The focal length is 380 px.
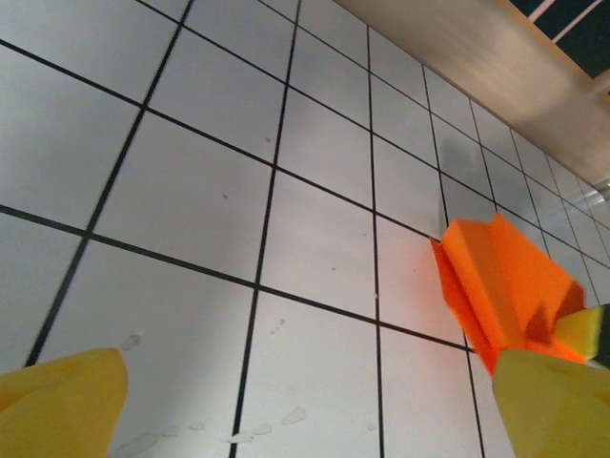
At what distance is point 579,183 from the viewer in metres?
0.689

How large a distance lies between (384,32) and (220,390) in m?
0.504

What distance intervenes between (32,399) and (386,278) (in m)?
0.264

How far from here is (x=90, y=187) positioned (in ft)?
0.683

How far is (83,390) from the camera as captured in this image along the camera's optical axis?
0.256ft

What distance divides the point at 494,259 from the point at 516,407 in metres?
0.268

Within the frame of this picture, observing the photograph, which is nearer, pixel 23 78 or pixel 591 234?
pixel 23 78

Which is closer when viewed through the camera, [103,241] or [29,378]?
[29,378]

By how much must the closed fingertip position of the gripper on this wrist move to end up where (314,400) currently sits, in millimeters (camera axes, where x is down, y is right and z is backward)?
(67, 5, -132)

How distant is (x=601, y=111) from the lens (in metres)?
0.620

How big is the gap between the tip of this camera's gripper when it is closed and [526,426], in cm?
5.0

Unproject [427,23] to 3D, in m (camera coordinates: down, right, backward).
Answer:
(-0.287, 0.171, -0.516)

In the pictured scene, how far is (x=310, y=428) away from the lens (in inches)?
8.53

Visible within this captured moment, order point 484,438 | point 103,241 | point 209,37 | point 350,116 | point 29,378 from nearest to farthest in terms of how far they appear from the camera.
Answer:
point 29,378, point 103,241, point 484,438, point 209,37, point 350,116

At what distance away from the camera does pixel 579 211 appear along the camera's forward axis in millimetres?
624

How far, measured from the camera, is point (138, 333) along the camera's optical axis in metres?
0.190

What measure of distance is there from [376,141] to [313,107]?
0.077 m

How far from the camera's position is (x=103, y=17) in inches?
10.40

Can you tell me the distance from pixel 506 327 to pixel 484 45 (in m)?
0.437

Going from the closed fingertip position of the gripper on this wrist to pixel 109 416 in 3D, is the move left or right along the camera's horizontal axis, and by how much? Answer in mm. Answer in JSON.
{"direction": "left", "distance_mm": 47}

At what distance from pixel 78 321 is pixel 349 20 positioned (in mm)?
450

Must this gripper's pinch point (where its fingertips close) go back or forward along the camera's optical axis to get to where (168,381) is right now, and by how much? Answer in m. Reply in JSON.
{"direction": "forward", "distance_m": 0.094}

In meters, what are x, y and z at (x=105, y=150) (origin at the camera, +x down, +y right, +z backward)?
(-0.048, -0.118, -0.222)

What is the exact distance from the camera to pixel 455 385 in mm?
295

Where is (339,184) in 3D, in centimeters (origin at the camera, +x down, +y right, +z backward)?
(-4.0, 3.1, -32.2)

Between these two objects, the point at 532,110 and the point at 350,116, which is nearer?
the point at 350,116

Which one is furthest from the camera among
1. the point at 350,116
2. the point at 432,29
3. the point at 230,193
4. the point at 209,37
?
the point at 432,29
